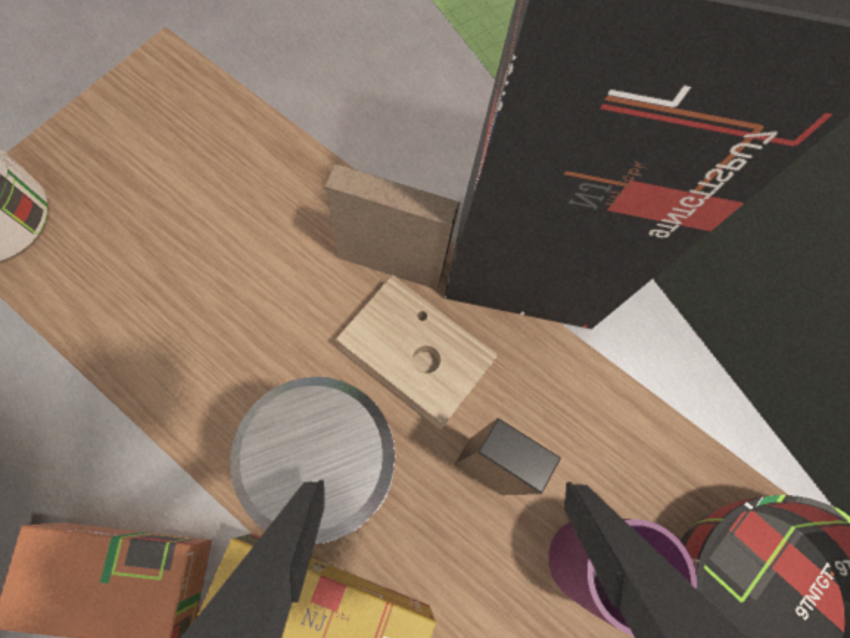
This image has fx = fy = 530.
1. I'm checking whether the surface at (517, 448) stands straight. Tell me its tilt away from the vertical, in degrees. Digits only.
90
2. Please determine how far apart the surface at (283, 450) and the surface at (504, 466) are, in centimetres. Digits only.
10
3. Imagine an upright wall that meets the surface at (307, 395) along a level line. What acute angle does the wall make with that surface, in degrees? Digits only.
90
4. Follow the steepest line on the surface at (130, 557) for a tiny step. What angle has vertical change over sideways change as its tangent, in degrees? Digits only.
0
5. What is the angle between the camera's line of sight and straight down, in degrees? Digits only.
19
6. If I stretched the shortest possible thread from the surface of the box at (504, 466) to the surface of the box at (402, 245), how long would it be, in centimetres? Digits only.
9
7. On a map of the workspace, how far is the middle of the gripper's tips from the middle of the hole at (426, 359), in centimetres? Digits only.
7
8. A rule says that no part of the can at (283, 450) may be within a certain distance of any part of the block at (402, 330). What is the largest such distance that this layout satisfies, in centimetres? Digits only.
3
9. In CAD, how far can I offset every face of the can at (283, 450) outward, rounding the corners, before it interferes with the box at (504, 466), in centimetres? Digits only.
4
